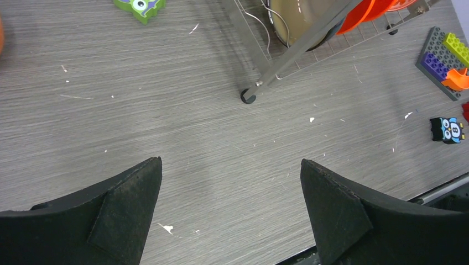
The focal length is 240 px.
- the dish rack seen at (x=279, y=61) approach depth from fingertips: 15 centimeters
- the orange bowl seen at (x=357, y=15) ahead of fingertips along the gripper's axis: 26 centimeters
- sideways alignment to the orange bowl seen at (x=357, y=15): Right by 18 centimeters
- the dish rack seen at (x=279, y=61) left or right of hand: Right
